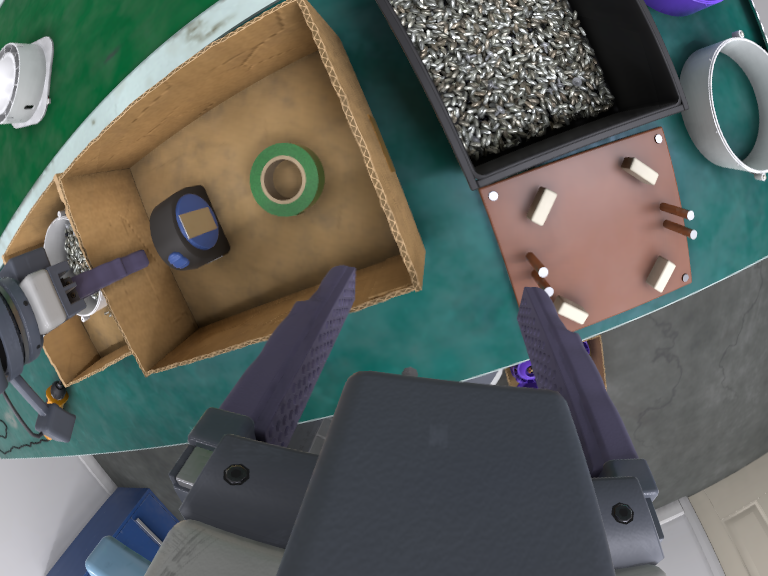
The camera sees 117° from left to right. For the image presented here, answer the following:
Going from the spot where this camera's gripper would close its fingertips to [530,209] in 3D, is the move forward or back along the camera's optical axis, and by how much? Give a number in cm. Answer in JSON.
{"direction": "forward", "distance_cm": 12.8}

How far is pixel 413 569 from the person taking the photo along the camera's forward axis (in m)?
0.025

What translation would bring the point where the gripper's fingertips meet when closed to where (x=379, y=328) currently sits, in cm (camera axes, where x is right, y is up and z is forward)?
(-2.9, -3.7, 20.0)

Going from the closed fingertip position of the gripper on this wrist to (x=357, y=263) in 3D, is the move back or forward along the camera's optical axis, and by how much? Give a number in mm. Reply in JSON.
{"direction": "forward", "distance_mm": 164}

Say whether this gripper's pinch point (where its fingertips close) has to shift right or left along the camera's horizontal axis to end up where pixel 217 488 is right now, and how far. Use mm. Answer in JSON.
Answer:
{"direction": "left", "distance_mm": 52}

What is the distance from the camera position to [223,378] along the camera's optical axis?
1.383ft

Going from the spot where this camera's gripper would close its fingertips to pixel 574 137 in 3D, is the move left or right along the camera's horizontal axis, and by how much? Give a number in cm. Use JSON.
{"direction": "right", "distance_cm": 9.3}

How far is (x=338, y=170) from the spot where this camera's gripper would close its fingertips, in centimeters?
18.2

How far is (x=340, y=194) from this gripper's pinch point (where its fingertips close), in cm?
17.7

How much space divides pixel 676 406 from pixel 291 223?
1621 millimetres

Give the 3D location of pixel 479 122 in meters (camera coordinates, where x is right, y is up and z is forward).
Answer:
(0.079, 0.137, 0.284)

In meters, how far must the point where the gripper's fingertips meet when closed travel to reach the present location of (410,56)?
0.141

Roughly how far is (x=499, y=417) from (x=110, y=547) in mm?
402

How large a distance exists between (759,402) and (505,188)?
197.0 cm

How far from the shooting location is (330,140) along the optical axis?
297 mm

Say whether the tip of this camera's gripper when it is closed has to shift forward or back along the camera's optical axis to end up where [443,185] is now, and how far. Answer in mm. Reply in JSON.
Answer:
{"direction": "forward", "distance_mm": 146}

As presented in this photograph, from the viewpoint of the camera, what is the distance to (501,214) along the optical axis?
0.306 metres

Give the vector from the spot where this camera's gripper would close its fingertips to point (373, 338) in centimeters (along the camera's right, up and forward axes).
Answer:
(-3.5, -4.8, 20.5)

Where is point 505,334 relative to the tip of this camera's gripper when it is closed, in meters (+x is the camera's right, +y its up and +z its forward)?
(0.093, -0.043, 0.184)

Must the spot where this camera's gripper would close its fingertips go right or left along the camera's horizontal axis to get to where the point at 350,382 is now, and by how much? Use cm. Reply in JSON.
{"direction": "left", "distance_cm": 2.9}
